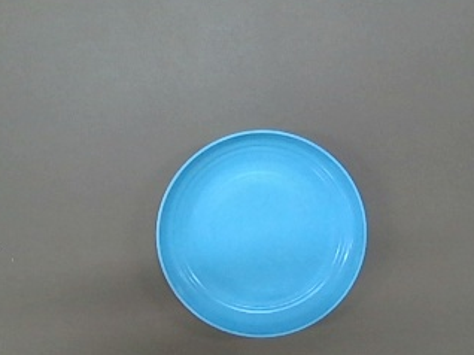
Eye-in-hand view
**What depth does the camera see the blue plate at [263, 224] at?**
It's 56.0 cm away.

**Exceeds 9 cm in width: the blue plate at [263, 224]?**
Yes

